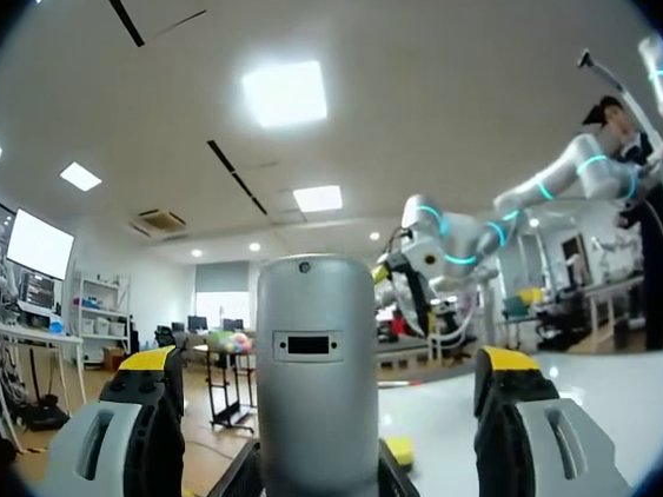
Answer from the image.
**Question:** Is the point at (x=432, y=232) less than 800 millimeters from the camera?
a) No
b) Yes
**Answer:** b)

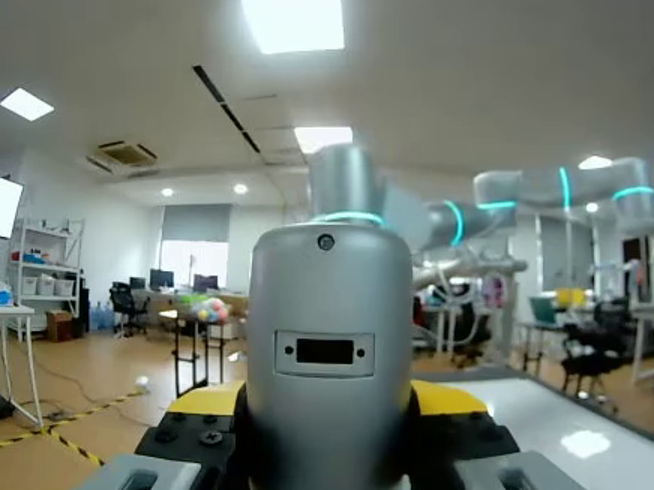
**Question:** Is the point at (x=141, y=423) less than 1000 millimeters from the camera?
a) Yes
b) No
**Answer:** b)

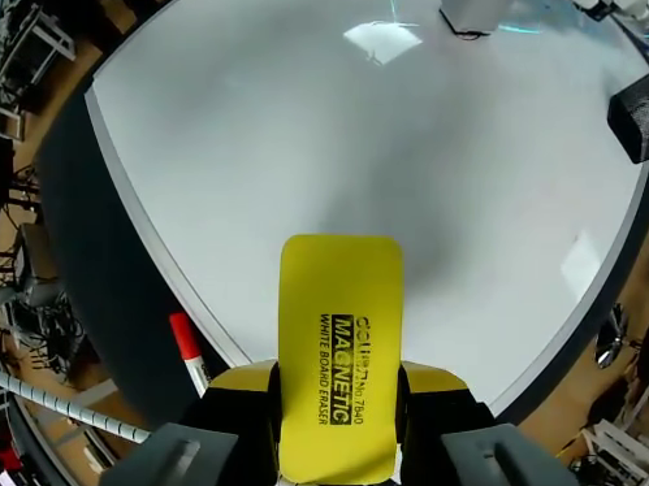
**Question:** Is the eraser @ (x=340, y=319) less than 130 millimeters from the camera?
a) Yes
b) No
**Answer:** a)

